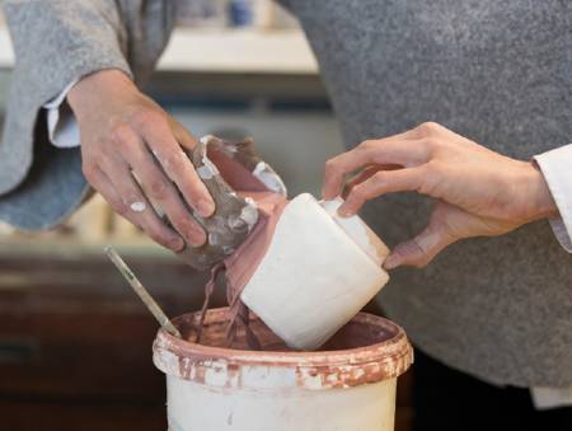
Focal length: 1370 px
### I'm about to grab the white ceramic cup at (x=315, y=272). How wide is it? Use metres. Leave out the unit.
0.081

### how far away is the white ceramic cup at (x=315, y=272) from the camera in this shot
Use metres. Leave out the unit.
0.979

### i need the depth for the bucket rim at (x=301, y=361)
Use metres. Leave out the unit.
0.940

